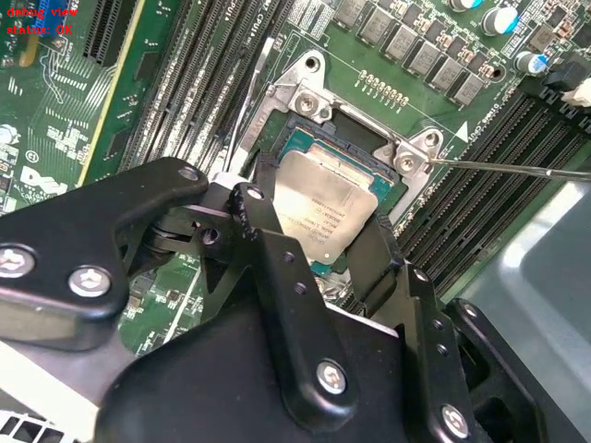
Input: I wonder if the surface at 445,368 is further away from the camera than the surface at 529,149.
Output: nope
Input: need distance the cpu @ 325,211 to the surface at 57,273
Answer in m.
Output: Just about 0.104 metres.
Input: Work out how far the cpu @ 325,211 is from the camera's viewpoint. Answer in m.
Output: It's 0.149 metres away.
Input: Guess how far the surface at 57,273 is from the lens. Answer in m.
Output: That's 0.060 metres.
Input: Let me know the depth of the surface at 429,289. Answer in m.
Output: I'd estimate 0.119 metres.
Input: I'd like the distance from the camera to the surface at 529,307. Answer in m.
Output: The depth is 0.150 metres.
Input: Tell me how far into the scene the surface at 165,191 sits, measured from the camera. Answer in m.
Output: 0.095 metres.
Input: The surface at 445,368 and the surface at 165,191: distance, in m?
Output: Estimated: 0.080 metres.
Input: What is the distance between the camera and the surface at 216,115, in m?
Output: I'd say 0.143 metres.
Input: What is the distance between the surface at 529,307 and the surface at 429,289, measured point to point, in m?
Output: Just about 0.063 metres.
